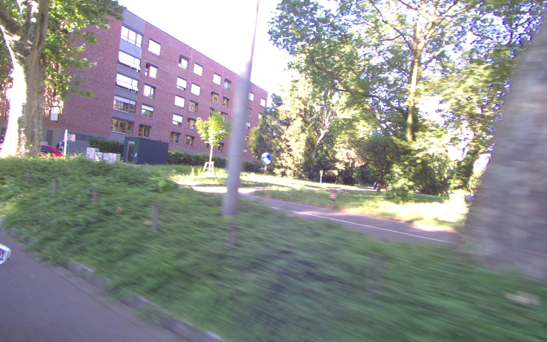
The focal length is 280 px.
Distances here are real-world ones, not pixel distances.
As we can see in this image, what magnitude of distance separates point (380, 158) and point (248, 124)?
3309cm

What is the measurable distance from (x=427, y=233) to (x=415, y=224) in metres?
1.51

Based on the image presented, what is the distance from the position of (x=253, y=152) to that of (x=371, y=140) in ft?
56.0

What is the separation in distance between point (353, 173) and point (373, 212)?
38303 millimetres

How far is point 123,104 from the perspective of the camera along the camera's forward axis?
144ft

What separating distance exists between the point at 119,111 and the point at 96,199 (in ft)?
135

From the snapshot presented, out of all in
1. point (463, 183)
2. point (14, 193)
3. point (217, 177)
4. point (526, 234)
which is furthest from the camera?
point (463, 183)

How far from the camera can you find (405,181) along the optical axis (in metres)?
22.3

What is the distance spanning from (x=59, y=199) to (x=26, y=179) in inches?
120

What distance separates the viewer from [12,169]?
297 inches

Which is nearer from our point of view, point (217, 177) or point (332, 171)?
point (217, 177)

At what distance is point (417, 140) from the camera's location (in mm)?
22424

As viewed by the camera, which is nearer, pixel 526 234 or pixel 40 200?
pixel 526 234

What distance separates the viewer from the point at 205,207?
617cm

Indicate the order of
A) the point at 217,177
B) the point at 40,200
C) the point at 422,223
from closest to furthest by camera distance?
1. the point at 40,200
2. the point at 422,223
3. the point at 217,177

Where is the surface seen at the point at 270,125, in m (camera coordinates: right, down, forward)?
(-0.55, -7.29, 39.96)

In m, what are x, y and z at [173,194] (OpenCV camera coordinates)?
(-2.21, 0.33, 6.14)

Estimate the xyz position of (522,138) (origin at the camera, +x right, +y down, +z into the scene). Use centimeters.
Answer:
(270, -42, 307)

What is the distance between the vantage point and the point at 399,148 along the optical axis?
2240cm

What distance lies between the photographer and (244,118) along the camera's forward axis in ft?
16.3

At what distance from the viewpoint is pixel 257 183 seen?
2125 cm

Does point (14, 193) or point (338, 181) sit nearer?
point (14, 193)

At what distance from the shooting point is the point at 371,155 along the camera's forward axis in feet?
116
